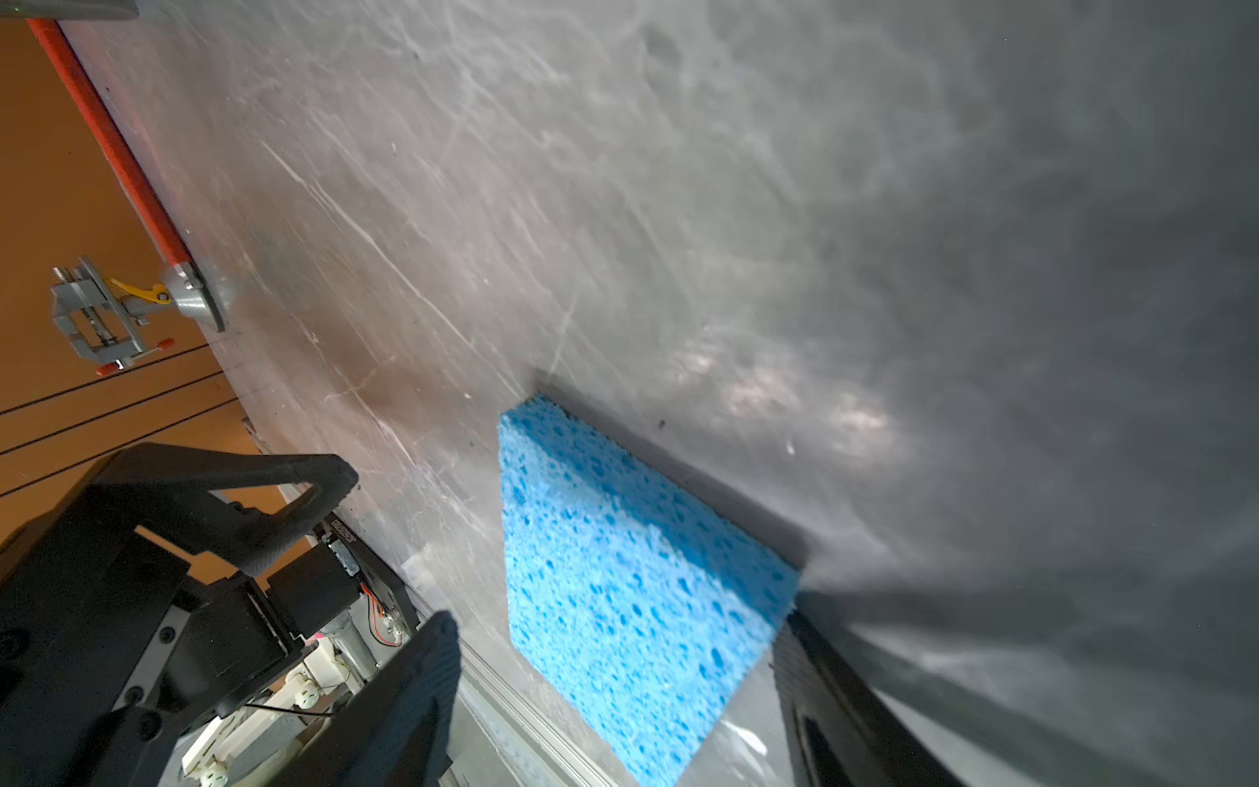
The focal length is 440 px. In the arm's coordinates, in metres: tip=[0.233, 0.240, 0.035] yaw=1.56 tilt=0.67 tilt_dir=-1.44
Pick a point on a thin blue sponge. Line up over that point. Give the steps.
Thin blue sponge: at (649, 602)
Going straight down, the gripper lands at: (649, 596)
Error right in the picture ≈ 0.000 m
Error up in the picture ≈ -0.002 m
Picture right, in the arm's axes = (cos(yaw), sin(yaw)) = (cos(1.56), sin(1.56)) = (0.011, 1.000)
Picture up, in the arm's axes = (-sin(yaw), cos(yaw)) = (-1.000, 0.011)
Move = error right × picture right + error up × picture up = 0.000 × (0.011, 1.000) + (-0.002) × (-1.000, 0.011) = (0.002, 0.000) m
Goal = tip + move = (0.233, 0.240) + (0.002, 0.000) = (0.235, 0.240) m
Length of the move = √(0.002² + 0.000²) = 0.002 m
Lined up already (within 0.02 m)? 0.002 < 0.02, so yes
